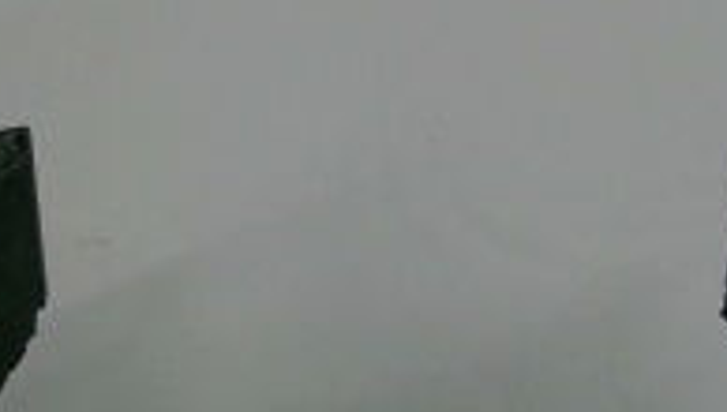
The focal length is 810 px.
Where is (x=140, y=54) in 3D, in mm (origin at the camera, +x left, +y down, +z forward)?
(58, -39, 204)

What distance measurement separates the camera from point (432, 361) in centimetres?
15.6

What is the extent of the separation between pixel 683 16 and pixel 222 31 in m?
0.132

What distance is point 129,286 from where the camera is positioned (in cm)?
15.9

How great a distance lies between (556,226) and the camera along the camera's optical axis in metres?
0.180

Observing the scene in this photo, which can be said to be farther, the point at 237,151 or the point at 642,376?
the point at 237,151

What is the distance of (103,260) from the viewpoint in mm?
163

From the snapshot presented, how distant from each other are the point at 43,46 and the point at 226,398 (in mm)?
110

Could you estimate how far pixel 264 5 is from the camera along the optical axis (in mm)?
221

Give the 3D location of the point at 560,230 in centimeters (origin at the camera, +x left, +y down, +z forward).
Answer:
(-4.2, 0.5, 17.9)

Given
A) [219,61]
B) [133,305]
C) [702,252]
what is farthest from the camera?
[219,61]

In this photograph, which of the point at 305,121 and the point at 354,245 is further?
the point at 305,121

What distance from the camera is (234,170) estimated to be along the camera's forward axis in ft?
0.595

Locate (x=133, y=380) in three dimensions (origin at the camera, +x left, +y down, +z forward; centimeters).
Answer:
(4.1, 3.1, 14.7)

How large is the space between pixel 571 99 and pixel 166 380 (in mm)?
121

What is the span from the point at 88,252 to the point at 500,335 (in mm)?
83

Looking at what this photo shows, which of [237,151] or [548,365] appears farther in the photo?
[237,151]

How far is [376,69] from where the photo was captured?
0.208m

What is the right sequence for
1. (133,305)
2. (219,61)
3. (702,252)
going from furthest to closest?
(219,61), (702,252), (133,305)

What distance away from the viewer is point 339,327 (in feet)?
0.520

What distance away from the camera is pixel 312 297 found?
0.162 metres

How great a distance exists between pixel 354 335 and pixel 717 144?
10.6 cm
